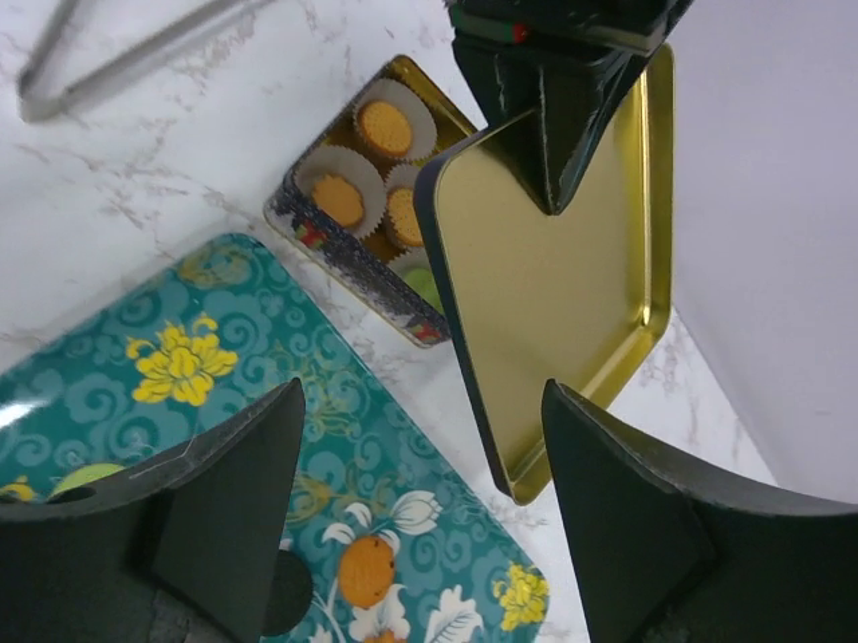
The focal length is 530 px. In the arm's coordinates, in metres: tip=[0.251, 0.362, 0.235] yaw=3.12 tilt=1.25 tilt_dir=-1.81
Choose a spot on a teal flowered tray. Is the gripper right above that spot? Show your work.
Teal flowered tray: at (409, 559)
Where the gripper would land: (226, 449)
Error right in the picture ≈ 0.134 m
Error up in the picture ≈ -0.070 m
Picture right, in the arm's axes = (cos(yaw), sin(yaw)) = (cos(3.12), sin(3.12)) = (-1.000, 0.022)
Picture up, in the arm's axes = (-sin(yaw), cos(yaw)) = (-0.022, -1.000)
Move = error right * picture right + error up * picture up = 0.134 * (-1.000, 0.022) + (-0.070) * (-0.022, -1.000) = (-0.132, 0.073) m
New position = tip + move = (0.251, 0.362) + (-0.132, 0.073) = (0.119, 0.435) m
Length of the move = sqrt((-0.132)^2 + 0.073^2) = 0.151 m
Lined up (within 0.02 m)? 0.151 >= 0.02, so no
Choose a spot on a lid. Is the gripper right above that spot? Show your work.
Lid: at (558, 298)
Where the gripper would land: (226, 449)
Error right in the picture ≈ 0.112 m
Error up in the picture ≈ 0.066 m
Picture right, in the arm's axes = (cos(yaw), sin(yaw)) = (cos(3.12), sin(3.12)) = (-1.000, 0.022)
Picture up, in the arm's axes = (-sin(yaw), cos(yaw)) = (-0.022, -1.000)
Move = error right * picture right + error up * picture up = 0.112 * (-1.000, 0.022) + 0.066 * (-0.022, -1.000) = (-0.113, -0.064) m
New position = tip + move = (0.251, 0.362) + (-0.113, -0.064) = (0.138, 0.298) m
Length of the move = sqrt((-0.113)^2 + (-0.064)^2) = 0.130 m
Lined up (within 0.02 m)? 0.130 >= 0.02, so no
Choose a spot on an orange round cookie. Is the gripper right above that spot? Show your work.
Orange round cookie: at (385, 127)
Where the gripper would land: (226, 449)
Error right in the picture ≈ 0.092 m
Error up in the picture ≈ 0.260 m
Picture right, in the arm's axes = (cos(yaw), sin(yaw)) = (cos(3.12), sin(3.12)) = (-1.000, 0.022)
Picture up, in the arm's axes = (-sin(yaw), cos(yaw)) = (-0.022, -1.000)
Move = error right * picture right + error up * picture up = 0.092 * (-1.000, 0.022) + 0.260 * (-0.022, -1.000) = (-0.098, -0.258) m
New position = tip + move = (0.251, 0.362) + (-0.098, -0.258) = (0.153, 0.104) m
Length of the move = sqrt((-0.098)^2 + (-0.258)^2) = 0.276 m
Lined up (within 0.02 m)? 0.276 >= 0.02, so no
